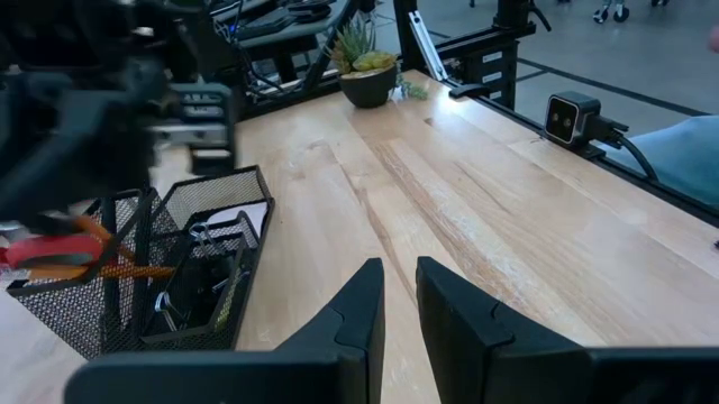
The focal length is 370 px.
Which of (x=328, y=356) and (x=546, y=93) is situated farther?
(x=546, y=93)

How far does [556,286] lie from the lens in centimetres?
25.9

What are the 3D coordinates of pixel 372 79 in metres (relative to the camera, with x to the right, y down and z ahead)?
(0.016, -0.201, 0.577)

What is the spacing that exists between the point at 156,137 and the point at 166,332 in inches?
5.40

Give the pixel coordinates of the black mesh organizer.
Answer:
[169, 269]

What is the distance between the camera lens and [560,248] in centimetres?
28.7

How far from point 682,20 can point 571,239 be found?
14.587 feet

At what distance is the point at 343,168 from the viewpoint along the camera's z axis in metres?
0.466

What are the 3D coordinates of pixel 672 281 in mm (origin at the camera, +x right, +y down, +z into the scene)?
(210, 51, 244)

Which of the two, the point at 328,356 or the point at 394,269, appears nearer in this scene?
the point at 328,356

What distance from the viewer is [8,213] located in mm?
145

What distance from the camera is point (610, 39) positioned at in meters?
3.320

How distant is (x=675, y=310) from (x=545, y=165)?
0.619 feet

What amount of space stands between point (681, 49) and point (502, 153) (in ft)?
11.605

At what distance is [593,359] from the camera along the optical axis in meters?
0.035

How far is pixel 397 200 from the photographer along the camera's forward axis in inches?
15.18

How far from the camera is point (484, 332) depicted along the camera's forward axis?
6.2 centimetres
